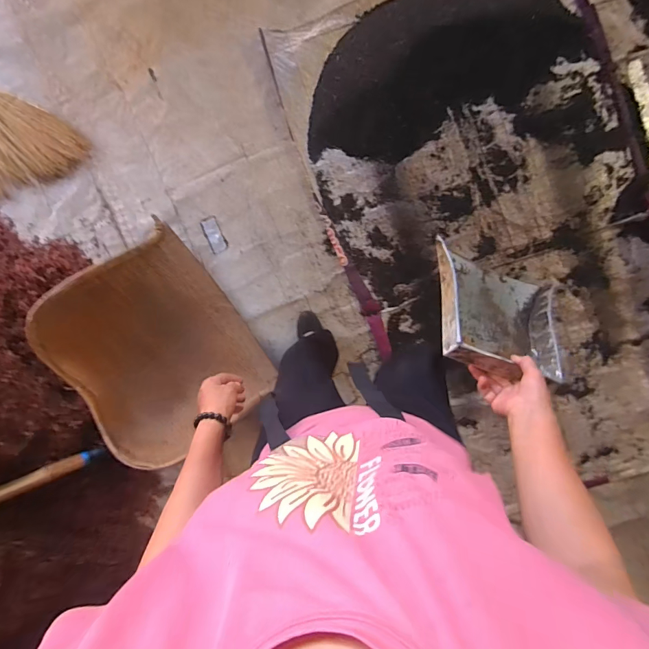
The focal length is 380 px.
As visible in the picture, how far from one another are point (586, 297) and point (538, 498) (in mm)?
1118

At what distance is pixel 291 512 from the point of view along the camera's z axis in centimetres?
28.0

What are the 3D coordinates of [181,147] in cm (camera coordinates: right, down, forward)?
(-46.9, -58.0, 125.6)

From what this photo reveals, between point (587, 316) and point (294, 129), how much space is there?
3.766 feet

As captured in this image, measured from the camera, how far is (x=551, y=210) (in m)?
1.234

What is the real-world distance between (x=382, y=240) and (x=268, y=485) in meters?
1.087

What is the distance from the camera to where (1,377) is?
3.771 ft

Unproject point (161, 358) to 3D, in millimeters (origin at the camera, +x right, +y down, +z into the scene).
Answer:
(-546, 112, 1286)

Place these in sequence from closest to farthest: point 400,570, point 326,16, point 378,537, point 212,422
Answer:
point 400,570, point 378,537, point 212,422, point 326,16

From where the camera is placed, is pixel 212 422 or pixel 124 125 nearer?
pixel 212 422

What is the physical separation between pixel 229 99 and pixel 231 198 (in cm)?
31.1

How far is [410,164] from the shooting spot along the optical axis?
4.119ft

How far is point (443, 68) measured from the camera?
3.849 feet

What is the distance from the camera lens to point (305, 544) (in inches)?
9.87

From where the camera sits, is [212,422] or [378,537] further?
[212,422]

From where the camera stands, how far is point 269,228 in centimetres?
128.3

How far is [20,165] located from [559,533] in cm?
167.4

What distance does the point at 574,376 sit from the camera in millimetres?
1304

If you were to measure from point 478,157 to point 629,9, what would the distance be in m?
0.602

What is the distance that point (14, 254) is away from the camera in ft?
4.133

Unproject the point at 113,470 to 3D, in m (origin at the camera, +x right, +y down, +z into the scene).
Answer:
(-0.723, 0.498, 1.316)

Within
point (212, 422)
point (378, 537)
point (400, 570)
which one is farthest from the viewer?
point (212, 422)
